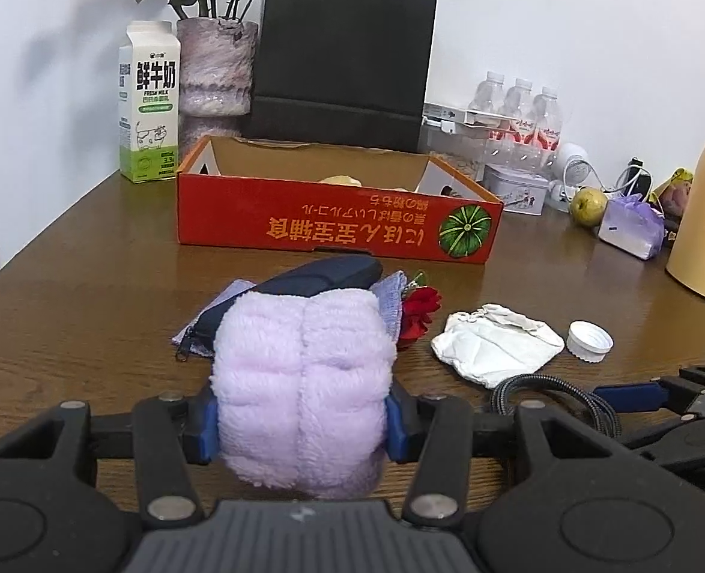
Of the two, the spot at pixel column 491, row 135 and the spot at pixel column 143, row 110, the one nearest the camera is the spot at pixel column 143, row 110.
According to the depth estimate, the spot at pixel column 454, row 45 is 70.5 cm from the camera.
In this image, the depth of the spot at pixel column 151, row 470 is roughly 6.9 cm.
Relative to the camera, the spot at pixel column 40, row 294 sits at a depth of 29.4 cm.
